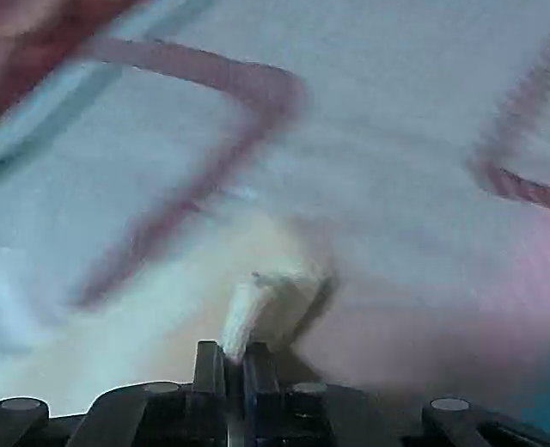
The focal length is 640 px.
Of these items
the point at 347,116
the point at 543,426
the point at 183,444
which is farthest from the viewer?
the point at 347,116

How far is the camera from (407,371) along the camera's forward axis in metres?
0.167

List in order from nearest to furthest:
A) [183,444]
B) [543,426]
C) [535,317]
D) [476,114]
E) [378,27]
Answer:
[183,444] → [543,426] → [535,317] → [476,114] → [378,27]

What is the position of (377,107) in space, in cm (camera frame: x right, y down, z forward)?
(4.2, -4.6, 25.5)

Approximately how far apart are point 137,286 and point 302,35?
16.3 centimetres

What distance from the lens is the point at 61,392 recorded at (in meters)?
0.208

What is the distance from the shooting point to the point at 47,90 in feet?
1.354

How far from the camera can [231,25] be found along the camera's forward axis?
1.202 ft

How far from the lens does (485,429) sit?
0.274 ft

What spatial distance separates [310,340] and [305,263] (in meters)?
0.032

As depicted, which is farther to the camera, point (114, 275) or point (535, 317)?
point (114, 275)

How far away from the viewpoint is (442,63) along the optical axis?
0.261m

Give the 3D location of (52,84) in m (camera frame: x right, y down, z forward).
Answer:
(-0.153, -0.096, 0.419)

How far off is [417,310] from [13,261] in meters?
0.189

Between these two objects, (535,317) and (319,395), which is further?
(535,317)

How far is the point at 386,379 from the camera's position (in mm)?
168

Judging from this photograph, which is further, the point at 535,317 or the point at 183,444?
the point at 535,317

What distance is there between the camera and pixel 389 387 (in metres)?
0.166

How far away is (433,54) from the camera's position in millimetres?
267

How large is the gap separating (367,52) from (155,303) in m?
0.152

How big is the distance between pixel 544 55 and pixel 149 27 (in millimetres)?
273

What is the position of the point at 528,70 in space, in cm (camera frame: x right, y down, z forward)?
(10.1, -5.9, 23.6)

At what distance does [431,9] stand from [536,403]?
210 millimetres
